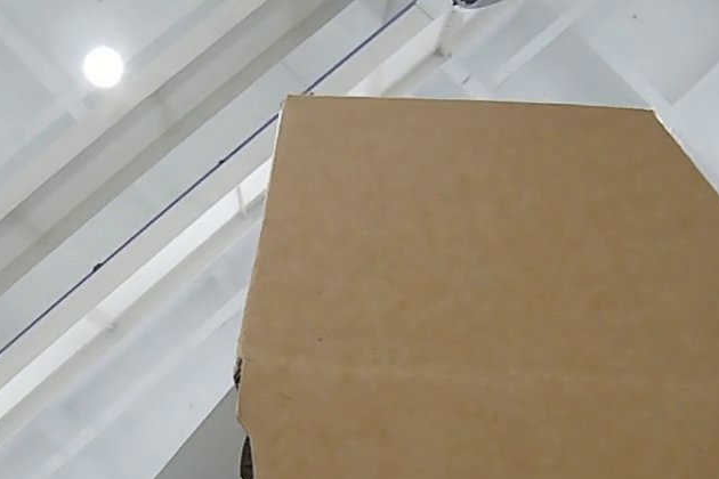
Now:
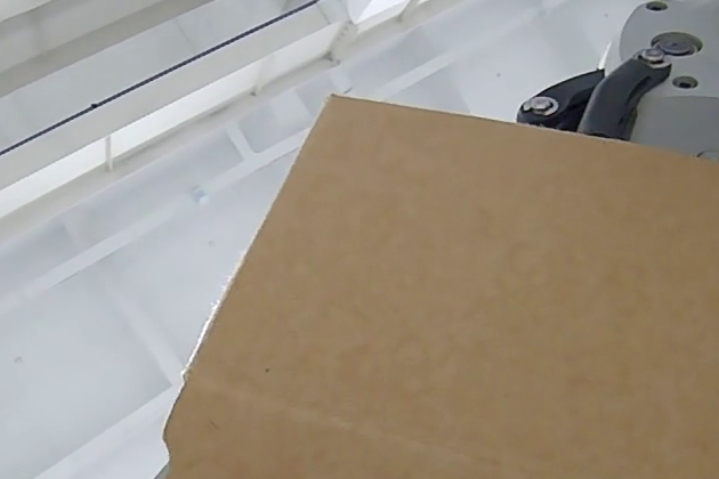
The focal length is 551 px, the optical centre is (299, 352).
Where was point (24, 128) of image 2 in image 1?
[166, 197]
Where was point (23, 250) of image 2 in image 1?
[182, 305]
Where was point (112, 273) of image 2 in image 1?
hidden
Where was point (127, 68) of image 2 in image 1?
[244, 121]
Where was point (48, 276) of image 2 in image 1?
[206, 325]
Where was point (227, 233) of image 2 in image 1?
hidden
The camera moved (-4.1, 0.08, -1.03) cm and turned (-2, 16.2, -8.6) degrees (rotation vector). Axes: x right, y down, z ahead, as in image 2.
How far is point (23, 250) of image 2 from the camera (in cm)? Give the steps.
Match in image 1: (182, 305)
Lens distortion: small
With the camera's turn undone = (182, 305) rotated by (2, -16.2, 8.6) degrees = (15, 248)
Shift in x = 15 - 23 = -8 px, too small to triangulate
Estimated depth: about 354.3 cm
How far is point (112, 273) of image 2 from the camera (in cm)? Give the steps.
Match in image 1: hidden, so can't triangulate
Estimated depth: about 368.6 cm
